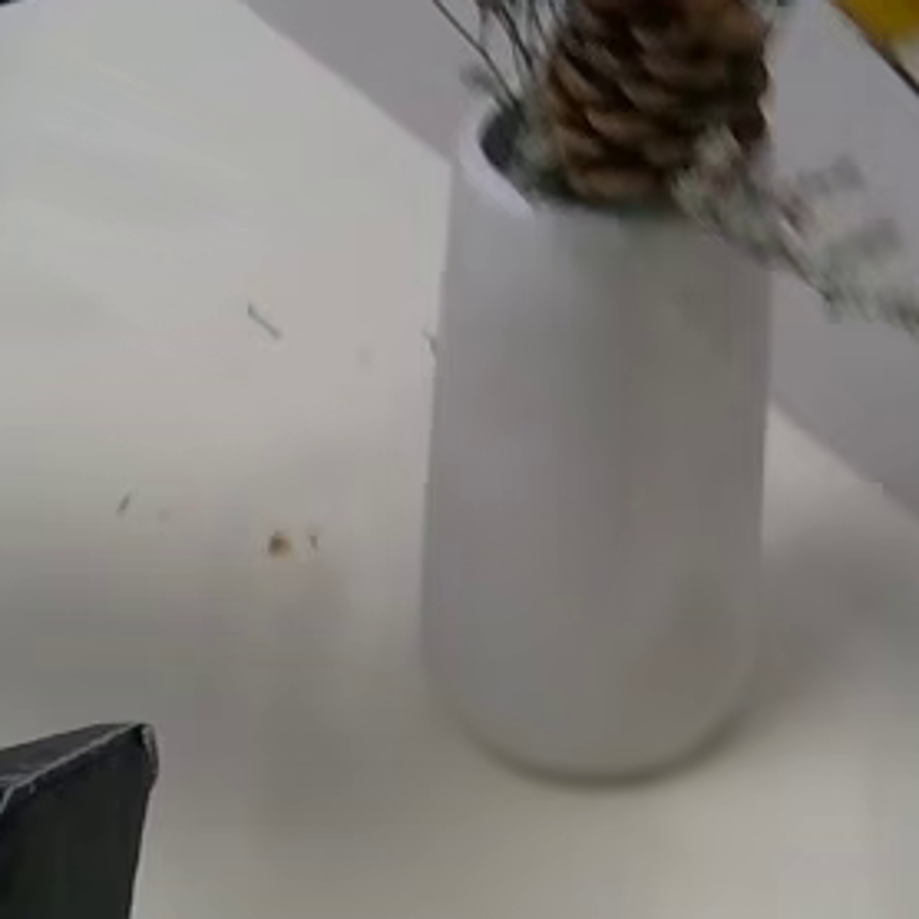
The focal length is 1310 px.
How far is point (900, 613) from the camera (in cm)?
35.5
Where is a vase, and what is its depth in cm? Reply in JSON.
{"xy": [603, 335], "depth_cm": 23.3}
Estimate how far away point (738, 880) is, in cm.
29.9
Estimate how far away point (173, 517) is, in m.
0.383
